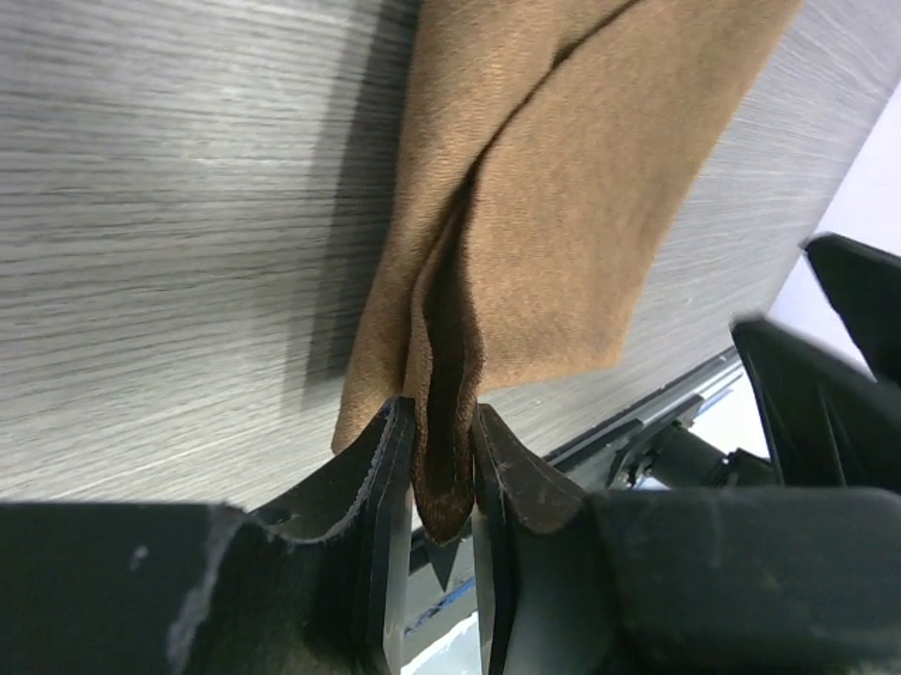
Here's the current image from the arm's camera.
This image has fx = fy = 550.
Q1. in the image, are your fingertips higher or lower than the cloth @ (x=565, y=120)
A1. Lower.

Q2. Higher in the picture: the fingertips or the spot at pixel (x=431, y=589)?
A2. The fingertips.

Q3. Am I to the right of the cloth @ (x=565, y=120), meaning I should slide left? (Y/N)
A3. N.

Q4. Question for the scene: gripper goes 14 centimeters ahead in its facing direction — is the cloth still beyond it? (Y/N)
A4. N.

